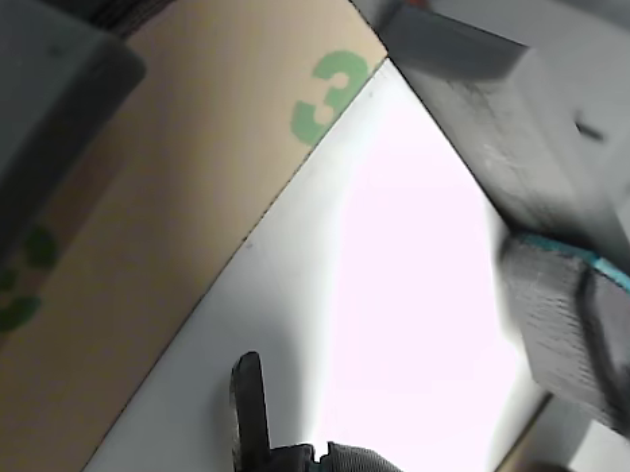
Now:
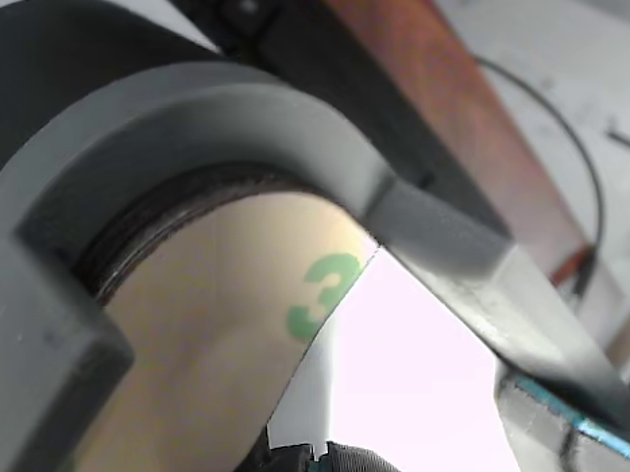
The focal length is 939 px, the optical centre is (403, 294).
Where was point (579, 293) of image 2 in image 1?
hidden
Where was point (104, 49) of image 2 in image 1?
out of view
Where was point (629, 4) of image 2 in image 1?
[595, 0]
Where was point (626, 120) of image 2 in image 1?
[593, 113]
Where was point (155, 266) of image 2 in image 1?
[163, 26]
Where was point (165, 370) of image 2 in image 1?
[163, 152]
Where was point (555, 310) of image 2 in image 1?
[567, 136]
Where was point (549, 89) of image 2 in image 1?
hidden
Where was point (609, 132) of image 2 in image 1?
[575, 125]
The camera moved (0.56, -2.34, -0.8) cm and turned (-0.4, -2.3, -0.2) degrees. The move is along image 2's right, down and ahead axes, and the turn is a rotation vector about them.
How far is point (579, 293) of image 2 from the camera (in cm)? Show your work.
Match in image 1: hidden, so can't triangulate
Depth by eye ≈ 92.4 cm
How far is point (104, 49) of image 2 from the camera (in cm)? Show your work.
Match in image 1: out of view, so can't triangulate
Depth by eye ≈ 10.9 cm
